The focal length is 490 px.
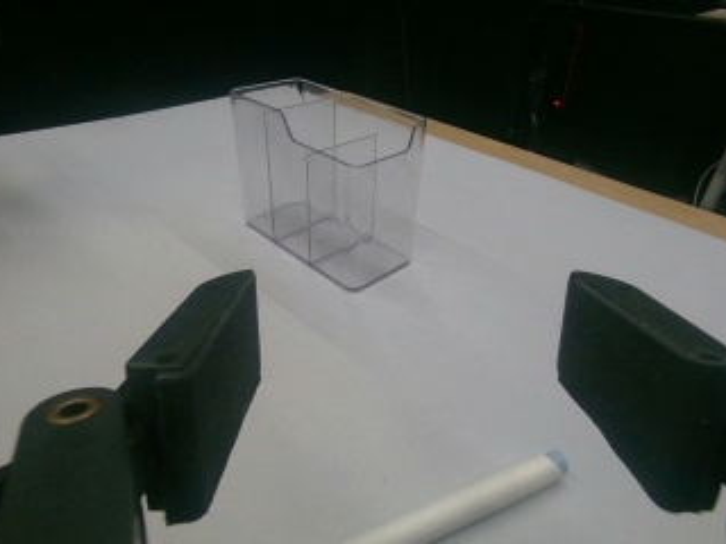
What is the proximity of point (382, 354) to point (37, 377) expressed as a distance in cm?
17.5

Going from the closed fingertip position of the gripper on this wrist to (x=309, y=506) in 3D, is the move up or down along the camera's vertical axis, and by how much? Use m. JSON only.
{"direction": "down", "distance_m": 0.087}

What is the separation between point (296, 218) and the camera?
326mm

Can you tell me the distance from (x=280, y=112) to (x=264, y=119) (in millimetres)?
18

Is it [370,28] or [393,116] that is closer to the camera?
[393,116]

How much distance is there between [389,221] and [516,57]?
4.873ft

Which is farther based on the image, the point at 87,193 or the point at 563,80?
the point at 563,80

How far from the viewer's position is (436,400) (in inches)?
9.64

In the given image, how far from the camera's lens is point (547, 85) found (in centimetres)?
197.3

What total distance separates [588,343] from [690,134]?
6.234 ft

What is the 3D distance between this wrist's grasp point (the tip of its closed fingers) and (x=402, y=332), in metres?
0.18

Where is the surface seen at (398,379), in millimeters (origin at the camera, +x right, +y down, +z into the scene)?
(18, 56, 255)

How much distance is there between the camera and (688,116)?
1.62 metres

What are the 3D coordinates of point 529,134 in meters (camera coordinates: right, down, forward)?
(0.669, -0.551, 1.987)

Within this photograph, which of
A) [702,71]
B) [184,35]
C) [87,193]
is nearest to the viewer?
[87,193]

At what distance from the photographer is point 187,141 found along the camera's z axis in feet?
1.75

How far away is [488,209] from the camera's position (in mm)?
423

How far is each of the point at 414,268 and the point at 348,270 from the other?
0.06 m

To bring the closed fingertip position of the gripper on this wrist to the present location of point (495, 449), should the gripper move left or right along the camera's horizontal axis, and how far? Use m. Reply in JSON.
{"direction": "right", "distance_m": 0.053}

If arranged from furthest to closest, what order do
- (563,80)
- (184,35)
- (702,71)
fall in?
(563,80) → (702,71) → (184,35)

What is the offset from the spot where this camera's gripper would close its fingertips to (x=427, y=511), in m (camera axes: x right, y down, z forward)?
(0.018, 0.086, 0.077)

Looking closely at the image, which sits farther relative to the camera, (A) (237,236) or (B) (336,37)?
(B) (336,37)

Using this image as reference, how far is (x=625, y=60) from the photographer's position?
5.874ft

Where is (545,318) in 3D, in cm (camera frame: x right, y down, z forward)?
(11.2, 2.8, 30.3)

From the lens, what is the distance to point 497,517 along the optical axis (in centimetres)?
19.5

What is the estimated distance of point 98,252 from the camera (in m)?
0.34

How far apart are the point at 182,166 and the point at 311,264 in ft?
0.73
